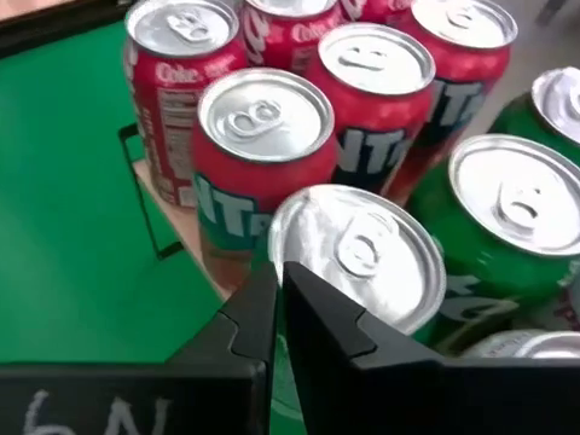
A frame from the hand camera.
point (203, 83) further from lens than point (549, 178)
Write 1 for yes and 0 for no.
1
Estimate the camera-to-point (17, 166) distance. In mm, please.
Approx. 448 millimeters
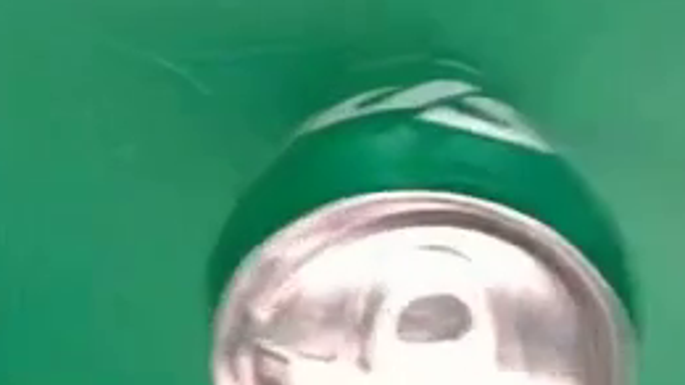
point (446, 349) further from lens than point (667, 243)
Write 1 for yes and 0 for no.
0
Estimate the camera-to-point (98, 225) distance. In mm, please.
Approx. 244 millimeters
